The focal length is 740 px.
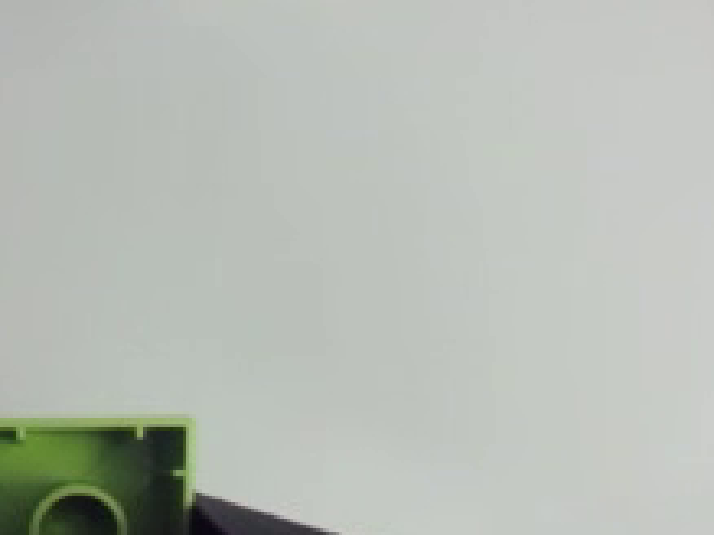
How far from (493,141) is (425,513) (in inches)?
6.45

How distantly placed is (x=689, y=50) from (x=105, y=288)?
416 mm

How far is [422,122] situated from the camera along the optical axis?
31.2cm

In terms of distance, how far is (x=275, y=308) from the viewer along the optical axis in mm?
246

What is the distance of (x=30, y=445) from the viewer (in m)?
0.091

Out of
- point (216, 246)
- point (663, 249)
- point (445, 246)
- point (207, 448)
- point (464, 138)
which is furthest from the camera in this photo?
point (663, 249)

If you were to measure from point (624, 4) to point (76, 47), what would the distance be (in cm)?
34.7

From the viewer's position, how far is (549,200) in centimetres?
32.4

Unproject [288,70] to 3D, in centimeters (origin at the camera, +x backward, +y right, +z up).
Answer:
(-29.6, -2.5, 8.0)

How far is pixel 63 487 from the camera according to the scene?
0.086m

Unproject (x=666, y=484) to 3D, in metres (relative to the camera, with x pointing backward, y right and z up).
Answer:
(-0.289, 0.139, -0.085)

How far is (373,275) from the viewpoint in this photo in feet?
0.879

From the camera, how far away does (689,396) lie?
1.033 feet

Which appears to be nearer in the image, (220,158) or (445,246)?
(220,158)

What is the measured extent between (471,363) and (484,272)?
0.039 m

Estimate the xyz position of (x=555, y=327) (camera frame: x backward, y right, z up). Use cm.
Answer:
(-29.4, 8.2, -2.2)

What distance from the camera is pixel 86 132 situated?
0.247m

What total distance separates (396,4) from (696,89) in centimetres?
22.0

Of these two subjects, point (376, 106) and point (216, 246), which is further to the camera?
point (376, 106)

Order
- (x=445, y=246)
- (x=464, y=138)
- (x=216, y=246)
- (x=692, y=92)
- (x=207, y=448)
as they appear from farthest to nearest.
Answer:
(x=692, y=92), (x=464, y=138), (x=445, y=246), (x=216, y=246), (x=207, y=448)

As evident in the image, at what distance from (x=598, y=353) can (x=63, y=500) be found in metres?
0.252

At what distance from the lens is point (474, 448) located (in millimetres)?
255

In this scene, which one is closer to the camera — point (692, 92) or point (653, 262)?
point (653, 262)
